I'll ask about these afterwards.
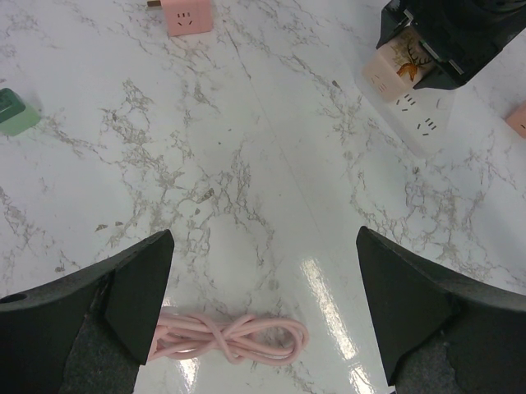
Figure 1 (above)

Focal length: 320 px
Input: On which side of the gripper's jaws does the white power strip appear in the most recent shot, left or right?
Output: Right.
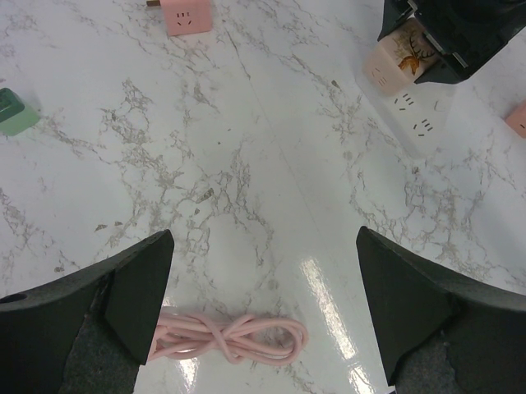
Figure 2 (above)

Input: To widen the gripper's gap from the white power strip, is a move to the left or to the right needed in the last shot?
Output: Left.
